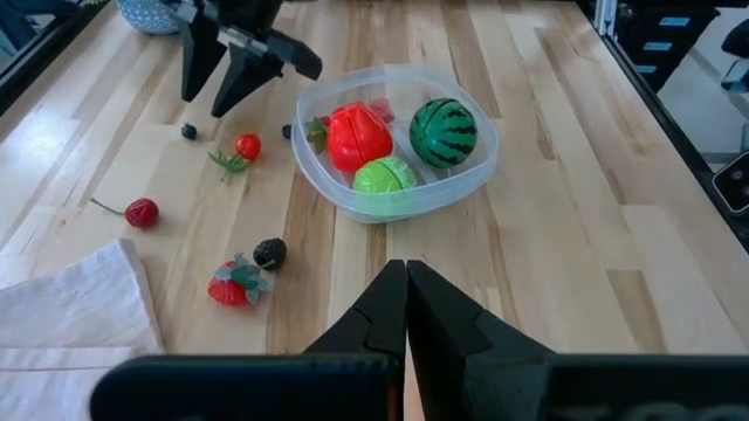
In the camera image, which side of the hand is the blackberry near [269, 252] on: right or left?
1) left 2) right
1
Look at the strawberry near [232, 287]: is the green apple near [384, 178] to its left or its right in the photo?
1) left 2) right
2
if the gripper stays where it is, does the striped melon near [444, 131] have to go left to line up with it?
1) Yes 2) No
1
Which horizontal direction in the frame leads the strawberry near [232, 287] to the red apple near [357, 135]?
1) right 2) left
1
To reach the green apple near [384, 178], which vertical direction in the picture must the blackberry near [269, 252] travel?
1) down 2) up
2
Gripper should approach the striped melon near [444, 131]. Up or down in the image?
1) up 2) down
1
